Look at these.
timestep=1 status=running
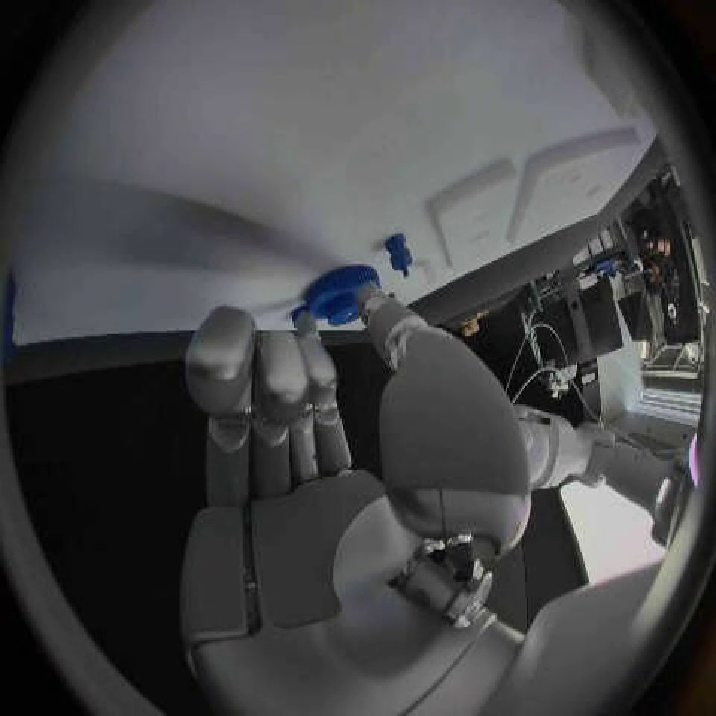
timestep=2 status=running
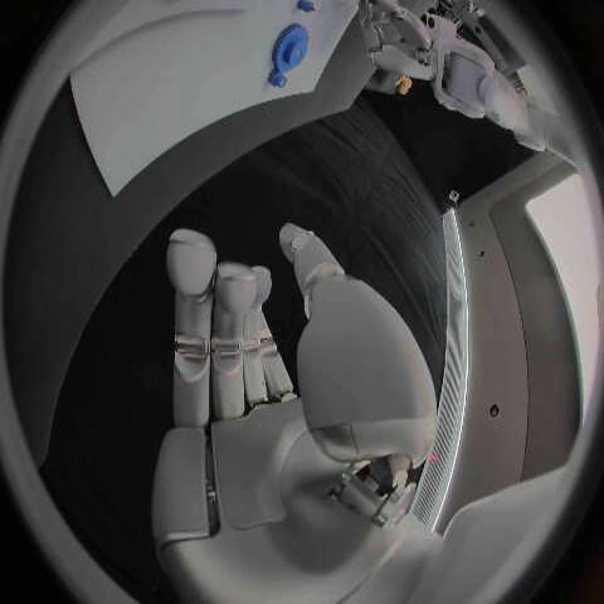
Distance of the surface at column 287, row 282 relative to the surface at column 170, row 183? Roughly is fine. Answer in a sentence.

The real-world distance between the surface at column 170, row 183 and the surface at column 287, row 282 is approximately 47 cm.

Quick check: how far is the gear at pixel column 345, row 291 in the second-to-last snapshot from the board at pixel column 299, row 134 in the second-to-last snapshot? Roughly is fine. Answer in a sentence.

The vector from the gear at pixel column 345, row 291 in the second-to-last snapshot to the board at pixel column 299, row 134 in the second-to-last snapshot has a length of 9 cm.

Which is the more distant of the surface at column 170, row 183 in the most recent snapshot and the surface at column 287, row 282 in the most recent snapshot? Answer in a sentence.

For the surface at column 170, row 183 in the most recent snapshot versus the surface at column 287, row 282 in the most recent snapshot, the deeper object is the surface at column 287, row 282 in the most recent snapshot.

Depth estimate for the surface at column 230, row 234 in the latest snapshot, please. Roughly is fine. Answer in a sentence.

The surface at column 230, row 234 in the latest snapshot has a depth from the camera of 56 cm.

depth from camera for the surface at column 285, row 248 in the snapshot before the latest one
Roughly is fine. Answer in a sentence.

In camera coordinates, the surface at column 285, row 248 in the snapshot before the latest one has a depth of 9 cm.

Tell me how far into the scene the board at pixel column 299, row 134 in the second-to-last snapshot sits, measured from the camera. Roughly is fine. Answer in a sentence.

The distance from the camera to the board at pixel column 299, row 134 in the second-to-last snapshot is 4 cm.

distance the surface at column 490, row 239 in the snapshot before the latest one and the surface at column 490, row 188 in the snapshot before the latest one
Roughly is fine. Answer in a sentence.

Measured in 3D, the distance from the surface at column 490, row 239 in the snapshot before the latest one to the surface at column 490, row 188 in the snapshot before the latest one is 8 cm.

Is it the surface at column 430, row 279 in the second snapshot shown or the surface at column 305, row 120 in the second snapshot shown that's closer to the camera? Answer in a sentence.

Looking at the surface at column 430, row 279 in the second snapshot shown and the surface at column 305, row 120 in the second snapshot shown, what sits nearer the lens is the surface at column 305, row 120 in the second snapshot shown.

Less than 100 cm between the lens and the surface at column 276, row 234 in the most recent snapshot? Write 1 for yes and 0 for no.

1

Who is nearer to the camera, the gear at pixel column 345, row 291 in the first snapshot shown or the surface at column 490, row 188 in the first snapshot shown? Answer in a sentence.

Of the gear at pixel column 345, row 291 in the first snapshot shown and the surface at column 490, row 188 in the first snapshot shown, the camera is closer to the surface at column 490, row 188 in the first snapshot shown.

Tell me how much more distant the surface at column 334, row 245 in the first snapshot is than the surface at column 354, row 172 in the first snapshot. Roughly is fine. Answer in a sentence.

The offset in depth of the surface at column 334, row 245 in the first snapshot relative to the surface at column 354, row 172 in the first snapshot is 4 cm.

